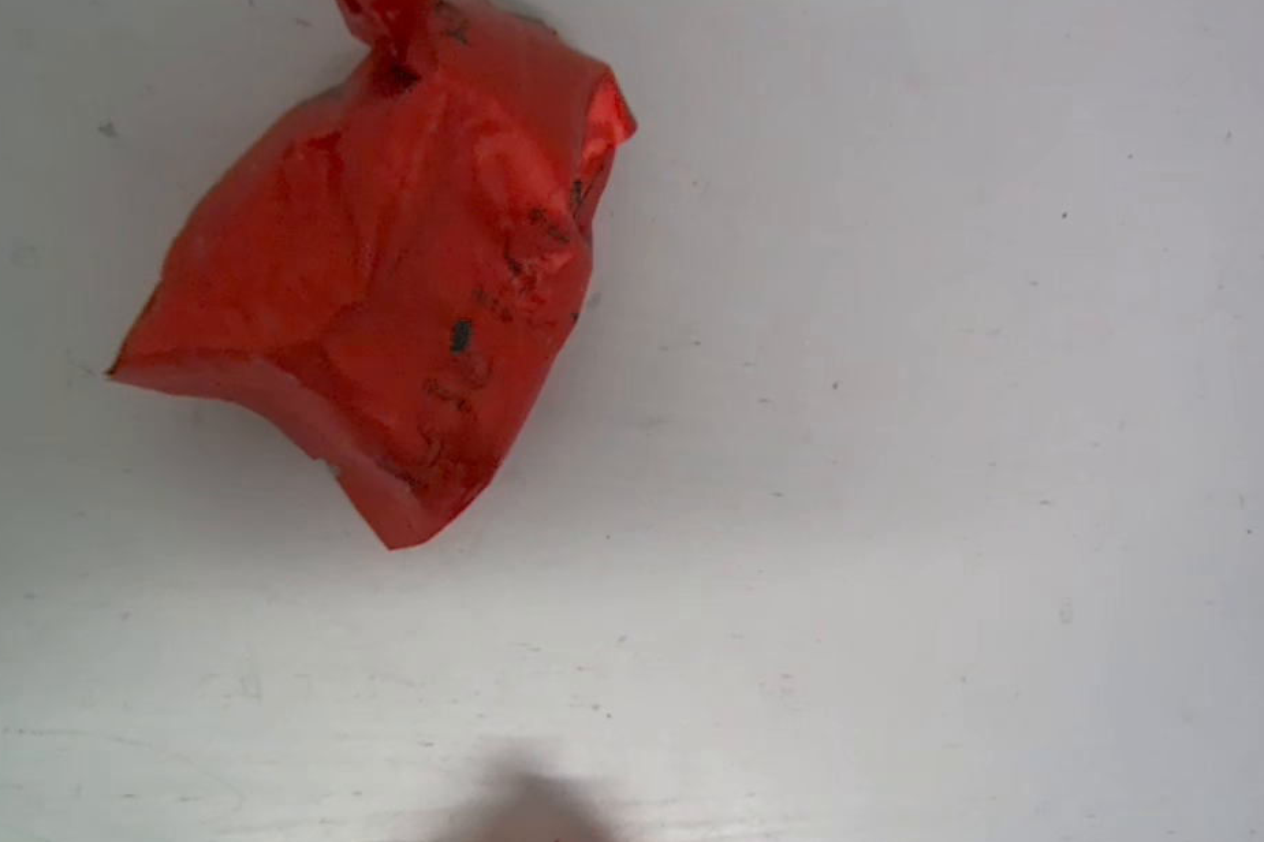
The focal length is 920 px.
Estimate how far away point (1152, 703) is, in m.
0.219
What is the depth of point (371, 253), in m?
0.125
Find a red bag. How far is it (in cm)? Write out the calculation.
Location: (376, 272)
Endpoints: (290, 436), (524, 19)
Apparent size = √((524 - 290)² + (436 - 19)²) = 478 px
Actual size ≈ 6.7 cm
Distance from the camera = focal length · actual size / apparent size = 920 · 6.7 / 478 = 12.9 cm
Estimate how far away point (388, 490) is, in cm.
14.6
